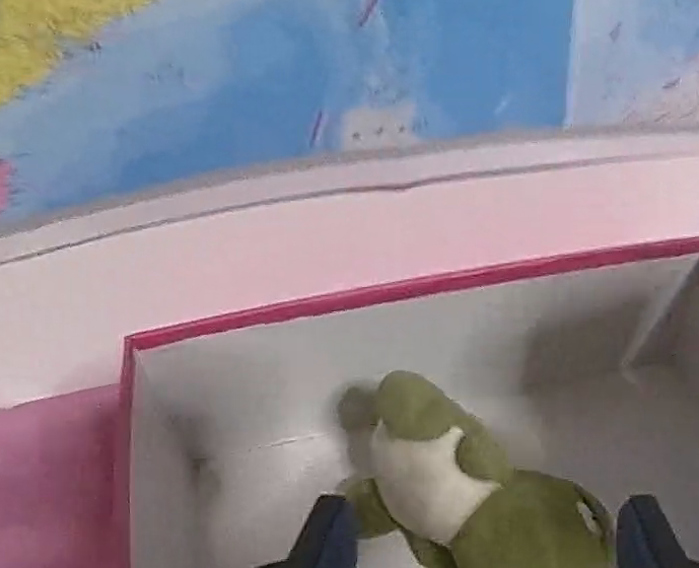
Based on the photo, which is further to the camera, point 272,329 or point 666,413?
point 666,413

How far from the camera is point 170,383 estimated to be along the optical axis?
0.275m

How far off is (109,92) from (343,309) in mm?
137

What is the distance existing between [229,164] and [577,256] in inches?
6.25

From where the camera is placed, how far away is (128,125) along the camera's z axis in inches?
9.78

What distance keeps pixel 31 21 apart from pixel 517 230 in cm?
24.9

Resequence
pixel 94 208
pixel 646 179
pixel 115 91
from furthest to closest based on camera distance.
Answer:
pixel 646 179 → pixel 94 208 → pixel 115 91

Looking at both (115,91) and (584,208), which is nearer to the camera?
(115,91)

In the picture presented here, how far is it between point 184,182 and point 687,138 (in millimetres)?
247

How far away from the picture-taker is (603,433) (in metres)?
0.297

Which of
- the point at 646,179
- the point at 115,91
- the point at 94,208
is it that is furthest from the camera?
the point at 646,179

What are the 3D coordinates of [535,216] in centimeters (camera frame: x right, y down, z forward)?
(9.2, -3.5, 30.3)

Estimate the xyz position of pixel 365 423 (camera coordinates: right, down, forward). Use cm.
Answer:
(0.7, 7.0, 31.2)

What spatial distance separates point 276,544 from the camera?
27.5 centimetres

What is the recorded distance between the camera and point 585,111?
271mm

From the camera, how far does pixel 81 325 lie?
299 mm

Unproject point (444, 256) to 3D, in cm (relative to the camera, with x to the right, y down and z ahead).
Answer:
(4.7, -1.4, 31.0)

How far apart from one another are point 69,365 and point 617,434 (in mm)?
293

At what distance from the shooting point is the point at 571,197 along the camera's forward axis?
29.8 centimetres

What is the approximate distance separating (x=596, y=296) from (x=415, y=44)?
0.477 ft

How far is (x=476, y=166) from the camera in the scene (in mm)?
282

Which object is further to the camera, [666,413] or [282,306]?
[666,413]

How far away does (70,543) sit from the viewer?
301 millimetres
